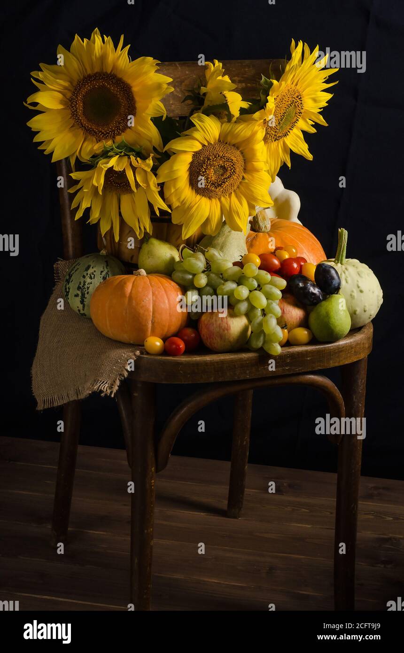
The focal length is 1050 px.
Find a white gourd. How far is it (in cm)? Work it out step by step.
Pixel: (356, 284)
Opposite edges: (338, 232), (369, 321)
Span in the image = sqrt((369 - 338)^2 + (321 - 232)^2) = 94 px
Actual span ≈ 15.9 cm
Distance from the camera = focal length * actual span / span in the image = 1050 * 15.9 / 94 = 177.6 cm
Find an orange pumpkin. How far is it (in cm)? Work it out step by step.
Pixel: (137, 307)
Opposite edges: (90, 307), (187, 313)
Span in the image = sqrt((187 - 90)^2 + (313 - 307)^2) = 97 px
Actual span ≈ 15.5 cm
Distance from the camera = focal length * actual span / span in the image = 1050 * 15.5 / 97 = 167.8 cm
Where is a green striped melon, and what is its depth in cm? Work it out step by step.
Pixel: (89, 279)
Opposite edges: (69, 304), (109, 255)
Span in the image = sqrt((109 - 69)^2 + (304 - 255)^2) = 63 px
Actual span ≈ 10.9 cm
Distance from the camera = focal length * actual span / span in the image = 1050 * 10.9 / 63 = 181.7 cm
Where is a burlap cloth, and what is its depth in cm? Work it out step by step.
Pixel: (75, 354)
Opposite edges: (55, 264), (84, 397)
Span in the image = sqrt((84 - 55)^2 + (397 - 264)^2) = 136 px
Actual span ≈ 23.3 cm
Distance from the camera = focal length * actual span / span in the image = 1050 * 23.3 / 136 = 179.9 cm
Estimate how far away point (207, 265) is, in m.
1.749
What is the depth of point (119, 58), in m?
1.692
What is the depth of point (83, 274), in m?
1.813
